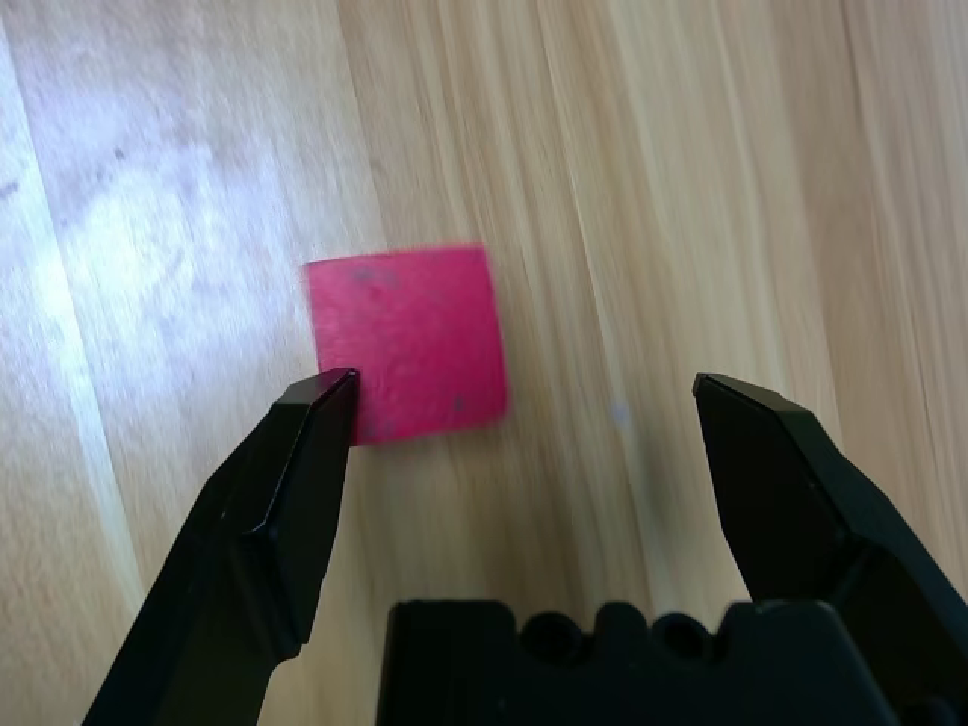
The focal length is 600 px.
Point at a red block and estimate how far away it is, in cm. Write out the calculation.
Position in the image: (409, 318)
Edge pixels: (395, 252), (421, 433)
Apparent size = sqrt((421 - 395)**2 + (433 - 252)**2) = 183 px
True size ~ 4.0 cm
Distance from the camera = focal length * true size / apparent size = 600 * 4.0 / 183 = 13.1 cm
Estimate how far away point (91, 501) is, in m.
0.148
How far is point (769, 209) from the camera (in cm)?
19.4
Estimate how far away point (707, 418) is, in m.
0.123
